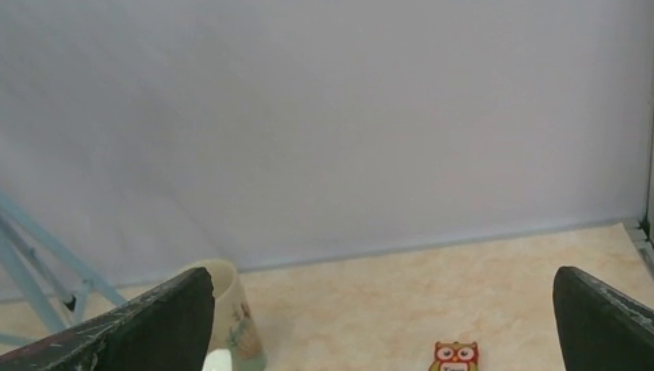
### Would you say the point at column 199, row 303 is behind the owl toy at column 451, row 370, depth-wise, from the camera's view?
no

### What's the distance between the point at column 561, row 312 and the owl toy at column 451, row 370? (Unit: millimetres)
505

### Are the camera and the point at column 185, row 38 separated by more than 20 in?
yes

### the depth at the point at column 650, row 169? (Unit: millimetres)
745

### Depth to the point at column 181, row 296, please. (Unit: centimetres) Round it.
13

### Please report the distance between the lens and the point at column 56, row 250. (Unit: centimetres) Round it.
68

